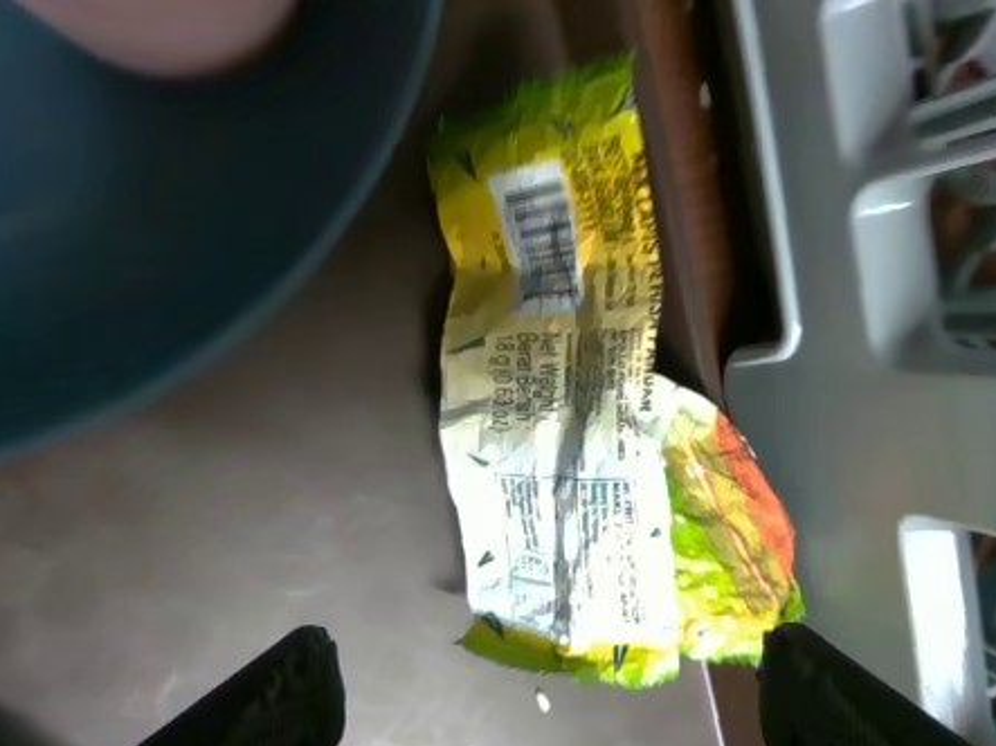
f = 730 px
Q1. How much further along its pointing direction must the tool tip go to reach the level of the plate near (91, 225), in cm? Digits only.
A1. 7.9

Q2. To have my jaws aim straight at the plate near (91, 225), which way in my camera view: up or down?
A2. up

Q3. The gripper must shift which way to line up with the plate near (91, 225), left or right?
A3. left

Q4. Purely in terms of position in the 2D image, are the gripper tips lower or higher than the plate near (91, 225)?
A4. lower

